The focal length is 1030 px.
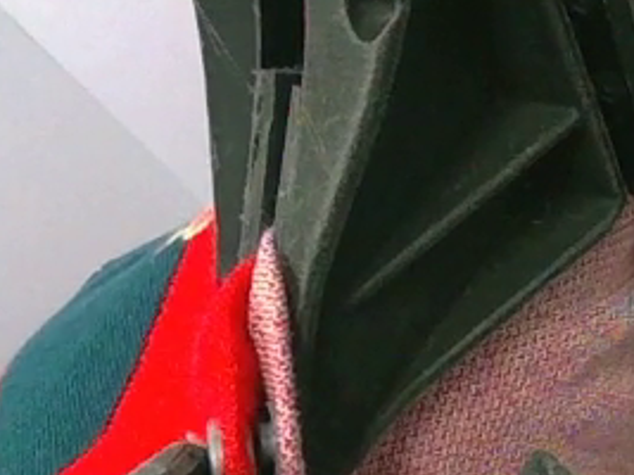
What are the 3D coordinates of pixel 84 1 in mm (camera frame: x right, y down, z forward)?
(-186, -189, 873)

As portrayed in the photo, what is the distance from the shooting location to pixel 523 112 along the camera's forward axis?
165 millimetres

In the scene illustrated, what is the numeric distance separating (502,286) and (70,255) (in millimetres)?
742

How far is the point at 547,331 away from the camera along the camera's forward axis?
0.18 m

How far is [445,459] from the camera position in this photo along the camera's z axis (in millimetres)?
168

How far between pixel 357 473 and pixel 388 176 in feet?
0.15

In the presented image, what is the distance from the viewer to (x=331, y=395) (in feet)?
0.52

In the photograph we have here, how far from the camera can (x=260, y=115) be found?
157 mm

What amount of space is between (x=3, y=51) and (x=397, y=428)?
0.80 metres

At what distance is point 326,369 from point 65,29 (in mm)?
799

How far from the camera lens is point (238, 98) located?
0.526ft

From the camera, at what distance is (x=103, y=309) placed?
8.48 inches

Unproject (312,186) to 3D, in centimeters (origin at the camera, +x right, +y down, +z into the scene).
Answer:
(0.0, -0.7, 14.8)

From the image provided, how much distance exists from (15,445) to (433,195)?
0.10 m

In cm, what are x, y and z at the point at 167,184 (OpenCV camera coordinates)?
(-13.6, -4.7, 97.5)

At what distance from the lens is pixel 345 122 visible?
5.63 inches

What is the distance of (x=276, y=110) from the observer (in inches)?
6.10

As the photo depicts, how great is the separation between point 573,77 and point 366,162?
0.115 ft
